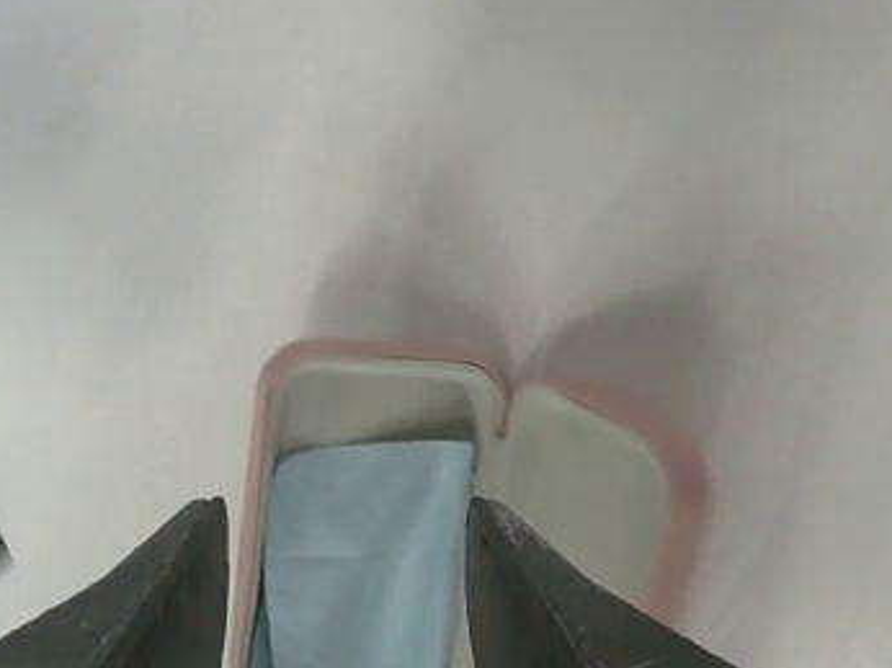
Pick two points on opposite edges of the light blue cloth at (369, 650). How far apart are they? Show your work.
Real size ≈ 5.9 cm
Opposite edges: (253, 637), (448, 659)
Size in the image = √((448 − 253)² + (659 − 637)²) = 196 px
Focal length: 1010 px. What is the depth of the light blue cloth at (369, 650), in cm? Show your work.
Depth = focal length × real size ÷ size in the image = 1010 × 5.9 ÷ 196 = 30.4 cm
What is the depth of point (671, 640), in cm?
9.2
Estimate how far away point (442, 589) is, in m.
0.295
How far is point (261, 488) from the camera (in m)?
0.278
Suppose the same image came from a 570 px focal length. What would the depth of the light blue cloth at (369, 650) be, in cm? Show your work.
Depth = focal length × real size ÷ size in the image = 570 × 5.9 ÷ 196 = 17.2 cm
